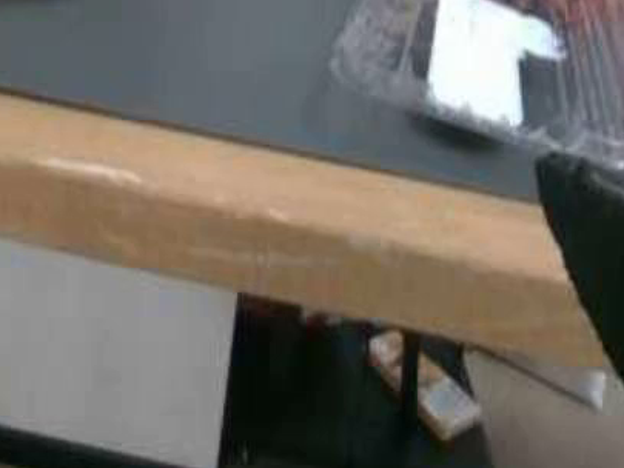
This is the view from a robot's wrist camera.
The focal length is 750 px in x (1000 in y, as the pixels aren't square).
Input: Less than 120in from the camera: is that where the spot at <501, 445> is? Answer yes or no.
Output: yes
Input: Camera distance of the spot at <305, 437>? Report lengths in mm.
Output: Around 1150mm.
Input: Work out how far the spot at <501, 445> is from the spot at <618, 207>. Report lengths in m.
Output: Somewhere around 1.321m.
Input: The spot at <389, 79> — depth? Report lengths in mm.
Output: It's roughly 241mm from the lens.
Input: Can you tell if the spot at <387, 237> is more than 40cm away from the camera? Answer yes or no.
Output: no
